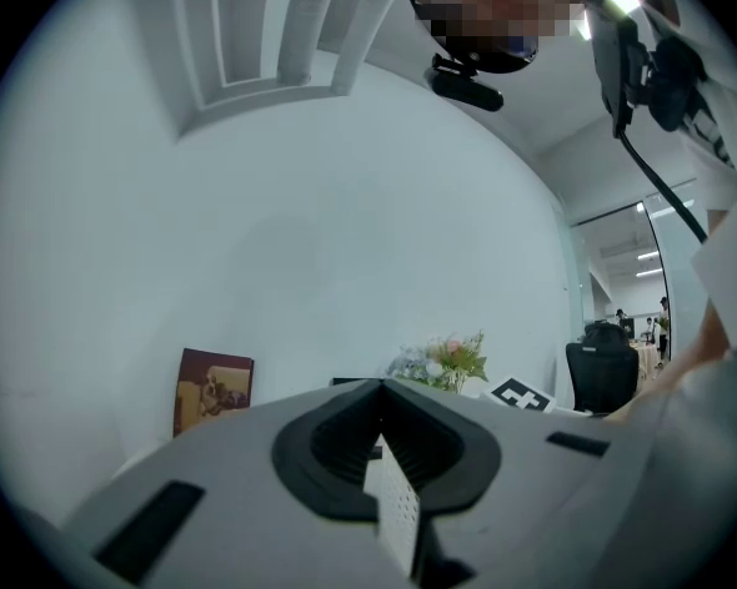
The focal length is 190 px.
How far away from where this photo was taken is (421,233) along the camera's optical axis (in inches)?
23.43

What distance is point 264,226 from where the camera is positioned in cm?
43.3

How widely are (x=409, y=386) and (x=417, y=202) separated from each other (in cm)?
65.4

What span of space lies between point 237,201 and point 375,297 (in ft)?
1.491

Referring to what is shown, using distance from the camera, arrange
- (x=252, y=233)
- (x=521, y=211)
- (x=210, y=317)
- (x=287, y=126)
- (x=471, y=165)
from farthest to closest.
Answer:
1. (x=521, y=211)
2. (x=471, y=165)
3. (x=287, y=126)
4. (x=252, y=233)
5. (x=210, y=317)

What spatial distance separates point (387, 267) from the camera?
0.533 meters

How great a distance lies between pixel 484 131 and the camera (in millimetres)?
1009

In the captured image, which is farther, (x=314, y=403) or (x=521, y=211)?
(x=521, y=211)

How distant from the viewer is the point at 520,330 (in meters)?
0.738

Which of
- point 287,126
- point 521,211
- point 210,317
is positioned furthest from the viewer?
point 521,211

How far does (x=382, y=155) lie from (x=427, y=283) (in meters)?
0.498

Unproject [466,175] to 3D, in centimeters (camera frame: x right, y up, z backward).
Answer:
(47.6, 58.6, -76.0)

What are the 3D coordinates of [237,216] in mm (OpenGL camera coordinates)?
(-337, 198, -412)

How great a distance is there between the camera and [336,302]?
0.470m

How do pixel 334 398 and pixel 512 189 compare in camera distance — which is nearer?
pixel 334 398

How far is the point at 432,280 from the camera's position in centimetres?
58.2

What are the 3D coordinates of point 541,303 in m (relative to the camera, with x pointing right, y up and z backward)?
(1.014, -0.062, -0.865)

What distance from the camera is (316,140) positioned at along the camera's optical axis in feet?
1.684

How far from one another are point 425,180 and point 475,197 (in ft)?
0.983

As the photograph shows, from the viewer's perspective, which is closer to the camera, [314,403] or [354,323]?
[314,403]

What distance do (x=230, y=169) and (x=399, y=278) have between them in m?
0.594

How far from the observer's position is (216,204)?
394mm

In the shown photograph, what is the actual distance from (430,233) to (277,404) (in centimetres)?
64.4
